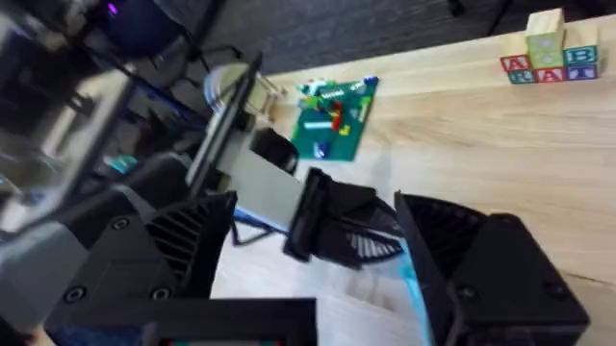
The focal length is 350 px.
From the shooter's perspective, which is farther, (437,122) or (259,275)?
(259,275)

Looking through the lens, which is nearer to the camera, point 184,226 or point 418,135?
point 184,226

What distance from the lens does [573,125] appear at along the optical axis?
1.295ft

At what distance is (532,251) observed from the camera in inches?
4.77

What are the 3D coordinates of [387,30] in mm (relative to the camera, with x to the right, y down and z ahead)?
(430, -786, 2016)

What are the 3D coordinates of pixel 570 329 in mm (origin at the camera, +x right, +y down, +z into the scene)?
(71, 45, 97)

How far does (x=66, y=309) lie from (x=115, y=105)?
2144 millimetres

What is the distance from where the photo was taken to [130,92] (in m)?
2.02

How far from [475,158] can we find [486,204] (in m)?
0.06

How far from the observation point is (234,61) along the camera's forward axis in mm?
3060

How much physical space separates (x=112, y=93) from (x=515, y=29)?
209.0 centimetres

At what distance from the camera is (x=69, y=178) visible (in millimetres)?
1792

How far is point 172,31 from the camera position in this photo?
9.883ft

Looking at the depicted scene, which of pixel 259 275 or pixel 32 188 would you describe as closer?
pixel 259 275

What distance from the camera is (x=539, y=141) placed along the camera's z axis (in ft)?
1.34

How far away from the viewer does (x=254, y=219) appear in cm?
37.0

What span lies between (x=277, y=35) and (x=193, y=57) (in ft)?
2.36
